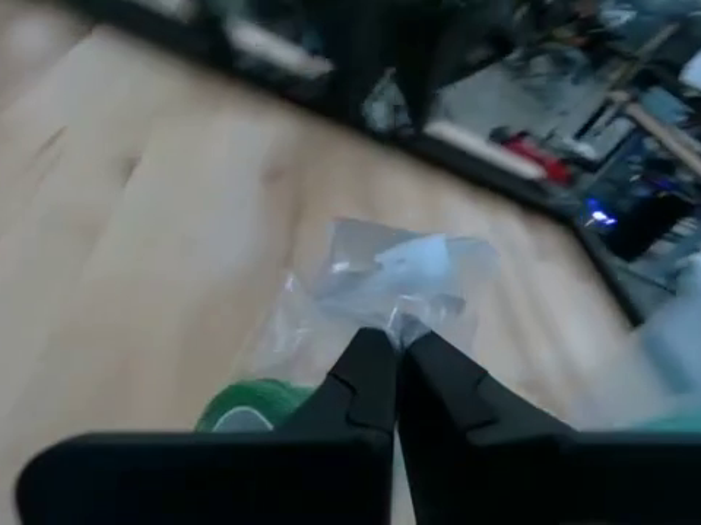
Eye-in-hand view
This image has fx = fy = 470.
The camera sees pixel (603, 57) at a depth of 385.8 centimeters.
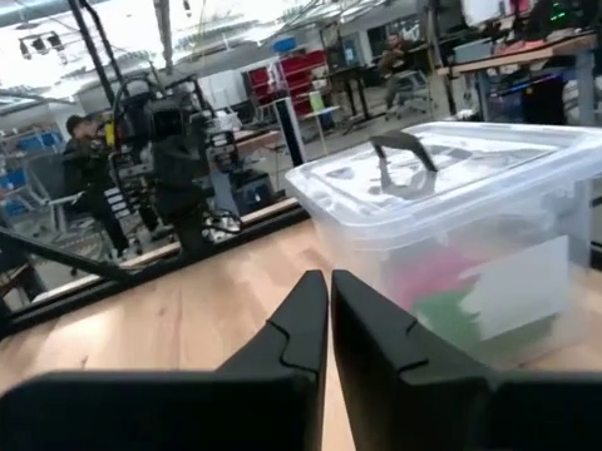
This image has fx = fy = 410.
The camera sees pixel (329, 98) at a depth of 486.0 centimeters.
